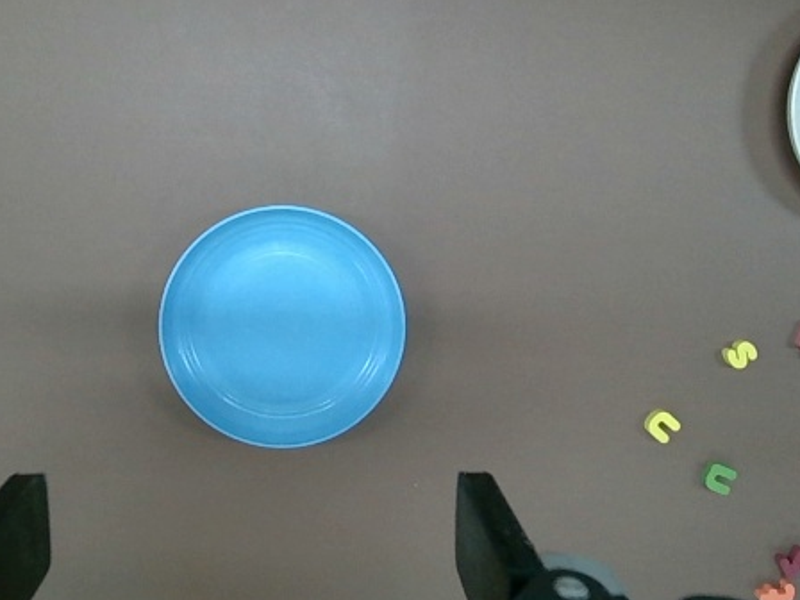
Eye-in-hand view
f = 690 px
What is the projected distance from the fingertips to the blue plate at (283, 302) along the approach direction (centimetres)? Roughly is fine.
41
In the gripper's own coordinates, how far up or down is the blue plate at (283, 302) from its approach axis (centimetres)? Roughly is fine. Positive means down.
4
